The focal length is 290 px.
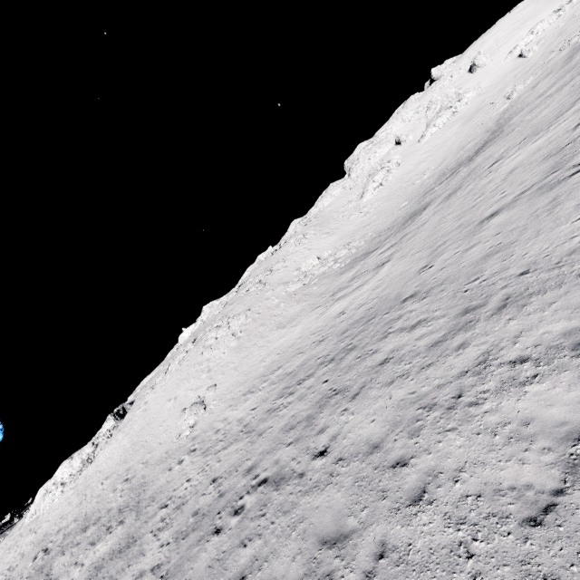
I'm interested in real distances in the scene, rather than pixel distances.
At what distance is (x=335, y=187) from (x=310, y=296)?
147 feet

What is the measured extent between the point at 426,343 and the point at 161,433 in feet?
85.0

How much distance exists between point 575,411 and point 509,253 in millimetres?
7930

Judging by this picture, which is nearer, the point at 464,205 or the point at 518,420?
the point at 518,420

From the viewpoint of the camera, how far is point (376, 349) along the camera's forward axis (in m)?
13.0

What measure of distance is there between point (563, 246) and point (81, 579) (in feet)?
91.5

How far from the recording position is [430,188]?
111 feet

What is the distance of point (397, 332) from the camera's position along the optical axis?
12.9 metres

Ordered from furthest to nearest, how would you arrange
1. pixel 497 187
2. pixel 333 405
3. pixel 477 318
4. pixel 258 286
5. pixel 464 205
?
pixel 258 286 → pixel 464 205 → pixel 497 187 → pixel 333 405 → pixel 477 318

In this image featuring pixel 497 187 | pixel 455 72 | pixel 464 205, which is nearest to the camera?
pixel 497 187

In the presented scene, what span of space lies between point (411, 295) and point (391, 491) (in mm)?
9808

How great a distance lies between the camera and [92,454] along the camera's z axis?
3516cm

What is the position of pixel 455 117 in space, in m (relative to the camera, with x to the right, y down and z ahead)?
(27.61, -28.82, 48.41)

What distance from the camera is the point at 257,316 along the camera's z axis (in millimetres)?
33750

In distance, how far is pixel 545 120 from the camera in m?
21.6

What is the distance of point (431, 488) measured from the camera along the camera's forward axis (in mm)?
6223

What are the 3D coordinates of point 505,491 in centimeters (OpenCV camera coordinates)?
(392, 367, 528)

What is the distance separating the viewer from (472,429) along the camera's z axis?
6.69m

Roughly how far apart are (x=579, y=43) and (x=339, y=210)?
34.1 m

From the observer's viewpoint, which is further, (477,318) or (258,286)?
(258,286)

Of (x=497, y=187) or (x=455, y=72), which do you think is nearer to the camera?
(x=497, y=187)

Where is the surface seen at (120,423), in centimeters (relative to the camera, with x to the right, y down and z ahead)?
(-2243, 1765, 3828)

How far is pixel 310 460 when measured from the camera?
33.0ft
